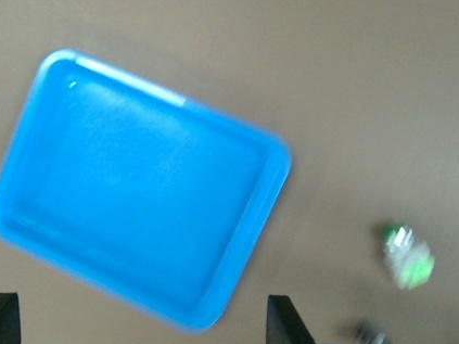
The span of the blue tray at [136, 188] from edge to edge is 33.2 cm.
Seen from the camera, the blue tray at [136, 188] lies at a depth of 54.9 cm.
